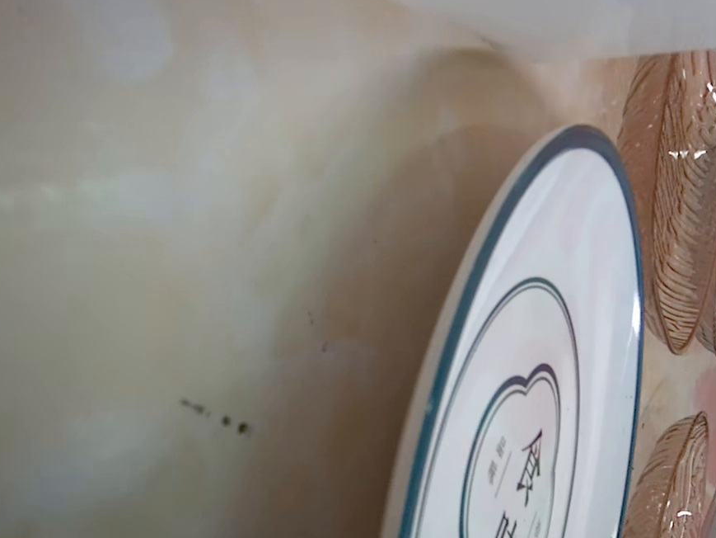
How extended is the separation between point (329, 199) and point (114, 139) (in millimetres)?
35

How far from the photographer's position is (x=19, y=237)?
60mm

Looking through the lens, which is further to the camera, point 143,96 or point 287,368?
point 287,368

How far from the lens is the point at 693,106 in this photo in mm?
270

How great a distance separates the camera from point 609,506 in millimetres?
210

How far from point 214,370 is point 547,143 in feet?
0.257

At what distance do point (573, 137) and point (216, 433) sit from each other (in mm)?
99

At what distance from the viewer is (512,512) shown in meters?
0.150

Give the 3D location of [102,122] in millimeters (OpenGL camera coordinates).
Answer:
(-29, 15, -65)

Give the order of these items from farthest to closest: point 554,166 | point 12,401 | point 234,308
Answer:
point 554,166 → point 234,308 → point 12,401

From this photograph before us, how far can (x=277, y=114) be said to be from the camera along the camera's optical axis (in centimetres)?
8.2

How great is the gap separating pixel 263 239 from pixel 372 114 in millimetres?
29

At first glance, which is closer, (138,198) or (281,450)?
(138,198)

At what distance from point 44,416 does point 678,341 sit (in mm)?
307

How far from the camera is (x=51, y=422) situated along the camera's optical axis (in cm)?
6.5

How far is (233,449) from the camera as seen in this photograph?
85 mm

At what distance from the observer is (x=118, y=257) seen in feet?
0.222

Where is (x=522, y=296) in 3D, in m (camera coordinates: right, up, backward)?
(0.041, -0.007, -0.138)

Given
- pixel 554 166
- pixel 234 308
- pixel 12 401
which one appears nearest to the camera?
pixel 12 401

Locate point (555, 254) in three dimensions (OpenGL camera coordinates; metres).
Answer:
(0.053, 0.003, -0.149)

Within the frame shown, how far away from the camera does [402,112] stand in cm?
10.1

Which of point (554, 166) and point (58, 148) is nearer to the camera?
point (58, 148)
